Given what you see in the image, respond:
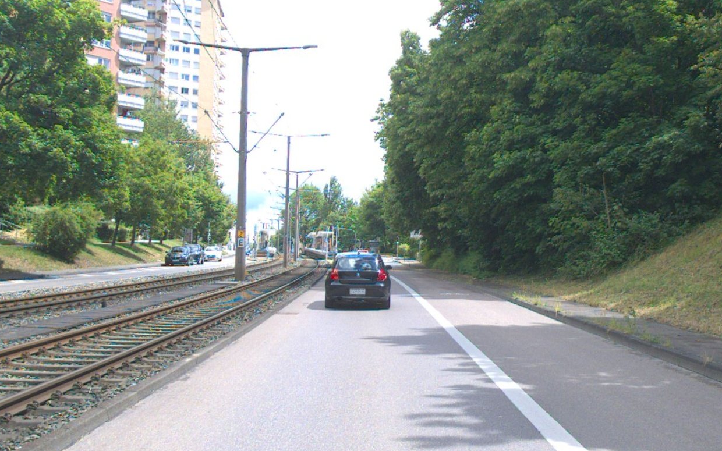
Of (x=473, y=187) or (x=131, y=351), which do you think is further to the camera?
(x=473, y=187)

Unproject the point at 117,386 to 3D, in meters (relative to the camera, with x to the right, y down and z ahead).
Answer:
(-2.71, 1.72, 10.62)

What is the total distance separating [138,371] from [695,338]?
29.0 feet

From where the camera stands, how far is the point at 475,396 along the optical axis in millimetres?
9993

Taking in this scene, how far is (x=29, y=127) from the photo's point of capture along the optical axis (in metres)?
38.3

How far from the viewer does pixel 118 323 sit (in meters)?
17.6

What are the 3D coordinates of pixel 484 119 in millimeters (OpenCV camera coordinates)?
(5944, -4855, 44975)

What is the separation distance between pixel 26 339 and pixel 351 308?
1110cm

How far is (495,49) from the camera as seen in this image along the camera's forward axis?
40.1 meters

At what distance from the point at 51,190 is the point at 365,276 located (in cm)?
2772

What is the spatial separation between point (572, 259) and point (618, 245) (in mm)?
3293

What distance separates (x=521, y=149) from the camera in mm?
37998

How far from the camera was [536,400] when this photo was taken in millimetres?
9732

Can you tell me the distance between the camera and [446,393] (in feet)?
33.5

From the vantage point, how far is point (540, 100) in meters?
36.4

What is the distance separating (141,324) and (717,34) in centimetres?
1983

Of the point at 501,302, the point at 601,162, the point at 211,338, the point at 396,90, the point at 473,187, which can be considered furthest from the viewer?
the point at 396,90

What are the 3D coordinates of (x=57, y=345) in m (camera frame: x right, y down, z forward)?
(-4.49, 1.69, 14.14)

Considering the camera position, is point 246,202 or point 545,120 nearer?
point 545,120

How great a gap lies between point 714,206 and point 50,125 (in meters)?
26.9

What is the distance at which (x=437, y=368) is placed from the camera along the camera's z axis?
12.4 metres

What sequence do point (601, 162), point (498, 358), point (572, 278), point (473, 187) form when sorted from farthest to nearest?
1. point (473, 187)
2. point (572, 278)
3. point (601, 162)
4. point (498, 358)

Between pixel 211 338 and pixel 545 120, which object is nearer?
pixel 211 338
